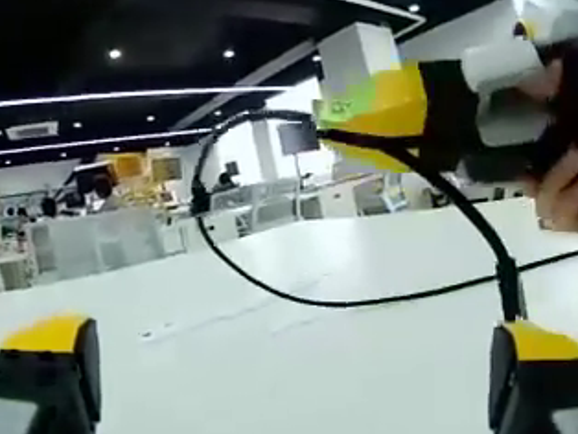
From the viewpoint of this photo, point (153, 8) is 331 cm away.
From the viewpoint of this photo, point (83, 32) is 337 cm away.
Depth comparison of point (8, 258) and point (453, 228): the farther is point (8, 258).
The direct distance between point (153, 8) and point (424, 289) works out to 391 cm.
